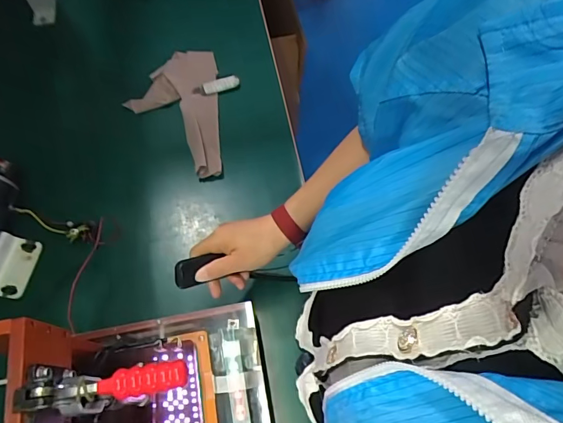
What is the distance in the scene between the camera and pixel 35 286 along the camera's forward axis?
0.62 metres

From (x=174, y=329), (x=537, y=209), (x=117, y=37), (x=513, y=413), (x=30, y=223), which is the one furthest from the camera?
(x=117, y=37)

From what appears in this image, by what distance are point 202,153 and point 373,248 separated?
0.48 metres

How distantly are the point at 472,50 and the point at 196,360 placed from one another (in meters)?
0.43

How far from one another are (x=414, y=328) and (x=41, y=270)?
0.58 meters

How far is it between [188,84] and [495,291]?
25.06 inches

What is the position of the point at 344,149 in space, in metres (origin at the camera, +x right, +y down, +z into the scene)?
(0.072, -0.070, 0.485)

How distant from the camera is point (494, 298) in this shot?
201mm

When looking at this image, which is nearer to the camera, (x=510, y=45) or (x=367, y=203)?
(x=510, y=45)

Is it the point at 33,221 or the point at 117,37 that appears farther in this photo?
the point at 117,37

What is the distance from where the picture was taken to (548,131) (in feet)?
0.60

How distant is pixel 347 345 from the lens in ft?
0.90

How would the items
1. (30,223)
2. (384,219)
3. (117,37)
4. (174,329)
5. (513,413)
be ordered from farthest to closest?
(117,37) → (30,223) → (174,329) → (384,219) → (513,413)

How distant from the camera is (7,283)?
2.012 ft

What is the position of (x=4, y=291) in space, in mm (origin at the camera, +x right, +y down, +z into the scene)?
(-398, 114, 611)

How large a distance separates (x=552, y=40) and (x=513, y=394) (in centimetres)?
15.3

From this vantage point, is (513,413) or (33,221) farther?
(33,221)

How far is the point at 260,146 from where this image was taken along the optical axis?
717 millimetres

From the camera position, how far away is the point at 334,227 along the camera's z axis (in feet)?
1.01

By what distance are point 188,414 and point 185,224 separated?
28.3cm

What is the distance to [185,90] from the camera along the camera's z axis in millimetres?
725

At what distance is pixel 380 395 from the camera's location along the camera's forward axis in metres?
0.24

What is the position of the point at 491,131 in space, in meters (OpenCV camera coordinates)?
(0.096, -0.037, 0.194)
